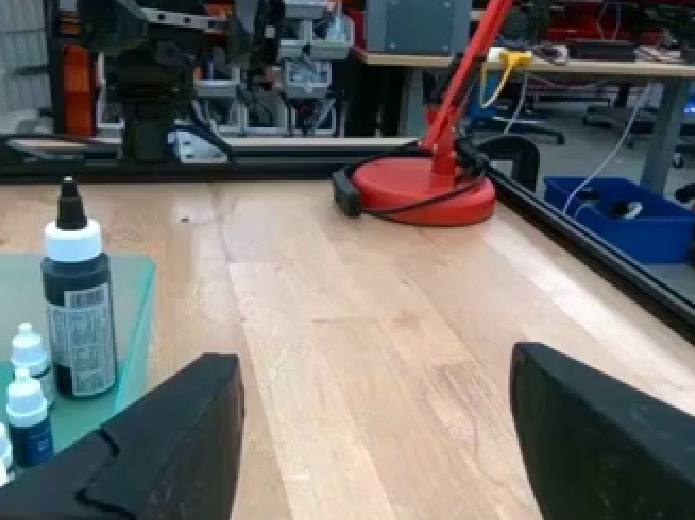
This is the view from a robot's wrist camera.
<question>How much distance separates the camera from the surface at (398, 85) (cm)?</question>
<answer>Looks like 231 cm.</answer>
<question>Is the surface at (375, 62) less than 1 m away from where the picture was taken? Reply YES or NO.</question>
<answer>NO</answer>
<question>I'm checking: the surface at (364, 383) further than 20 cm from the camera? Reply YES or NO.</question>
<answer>YES</answer>
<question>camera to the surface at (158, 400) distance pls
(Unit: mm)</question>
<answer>I'd say 81 mm.</answer>
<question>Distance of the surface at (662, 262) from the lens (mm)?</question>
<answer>Roughly 2580 mm from the viewpoint.</answer>
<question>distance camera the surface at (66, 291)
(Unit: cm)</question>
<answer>34 cm, roughly.</answer>
